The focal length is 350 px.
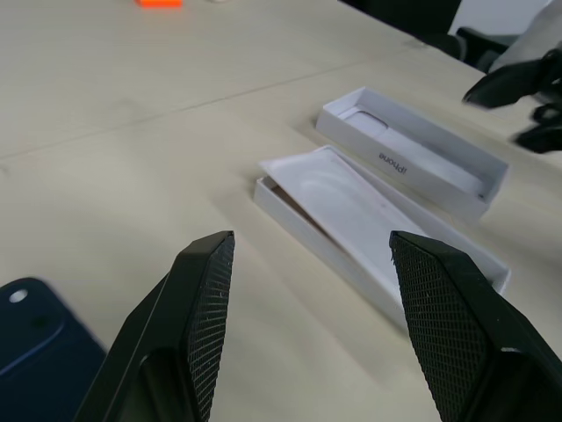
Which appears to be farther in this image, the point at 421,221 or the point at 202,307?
the point at 421,221

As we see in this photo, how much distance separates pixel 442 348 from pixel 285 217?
17.5cm

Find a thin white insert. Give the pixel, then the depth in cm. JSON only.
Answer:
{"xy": [347, 198], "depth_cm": 27.8}

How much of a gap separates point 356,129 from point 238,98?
12.2 centimetres

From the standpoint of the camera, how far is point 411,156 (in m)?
0.351

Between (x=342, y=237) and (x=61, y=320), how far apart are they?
0.172m

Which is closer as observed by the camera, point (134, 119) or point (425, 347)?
point (425, 347)

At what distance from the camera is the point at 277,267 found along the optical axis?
22.0 cm

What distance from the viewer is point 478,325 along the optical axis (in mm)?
61

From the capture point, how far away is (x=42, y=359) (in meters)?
0.151

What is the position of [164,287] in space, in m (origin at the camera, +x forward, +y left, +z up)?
(0.070, 0.024, -0.015)

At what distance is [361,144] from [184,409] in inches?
11.66

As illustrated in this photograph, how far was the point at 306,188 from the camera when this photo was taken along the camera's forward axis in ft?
0.895

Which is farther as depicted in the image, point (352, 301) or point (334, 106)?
point (334, 106)

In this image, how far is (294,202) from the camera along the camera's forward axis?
263 mm

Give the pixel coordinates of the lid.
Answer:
(413, 154)

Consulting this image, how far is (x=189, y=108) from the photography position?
1.029ft

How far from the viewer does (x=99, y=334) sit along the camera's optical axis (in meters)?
0.167

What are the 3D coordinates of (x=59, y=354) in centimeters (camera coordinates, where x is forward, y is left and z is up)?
(15.4, 10.1, -6.5)
